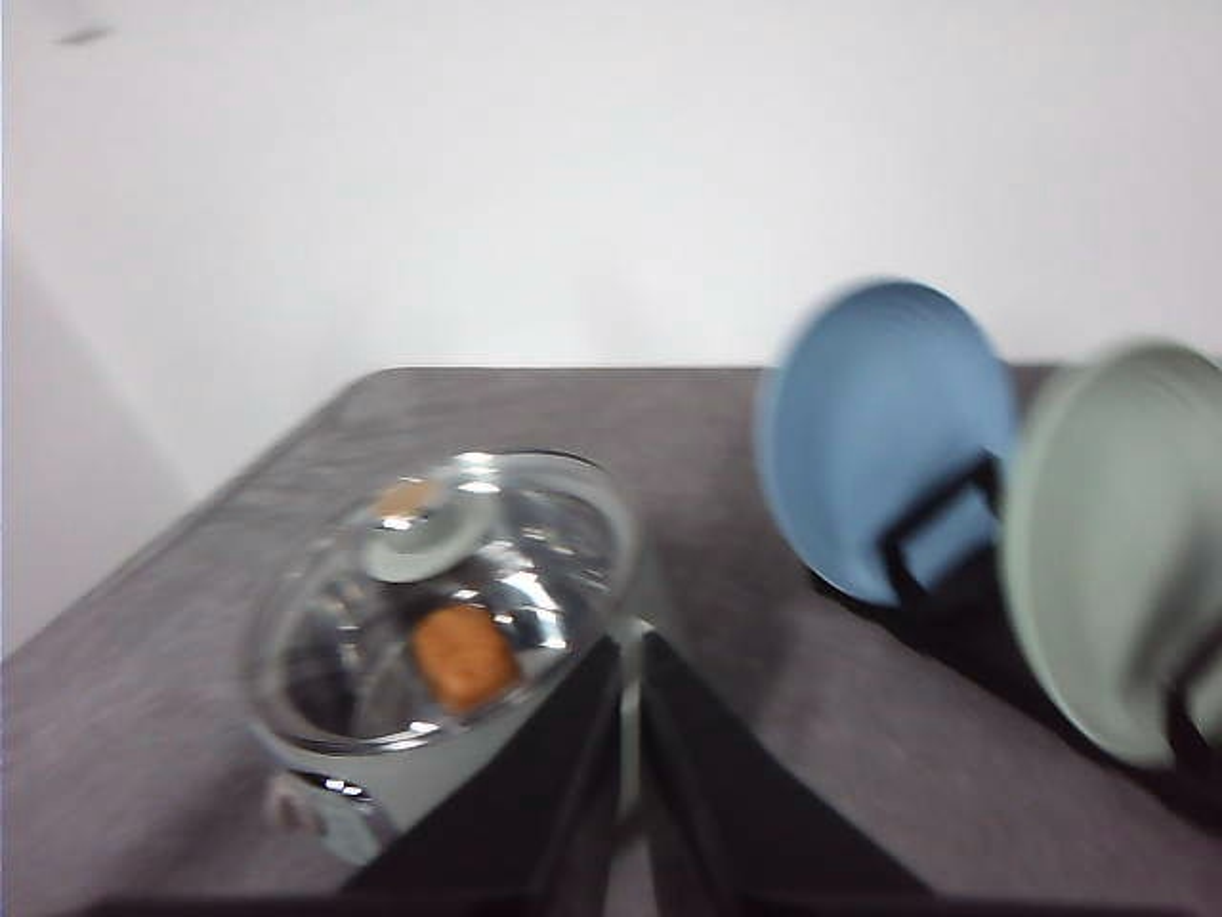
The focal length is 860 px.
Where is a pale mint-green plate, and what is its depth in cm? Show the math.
Location: (1114, 497)
Endpoints: (1111, 352), (1111, 753)
Span in the image = 753 - 352 = 401 px
True span: about 18.7 cm
Distance = focal length * true span / span in the image = 860 * 18.7 / 401 = 40.1 cm
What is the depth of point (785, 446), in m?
0.52
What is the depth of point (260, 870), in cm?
53.5
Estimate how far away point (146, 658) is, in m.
0.76
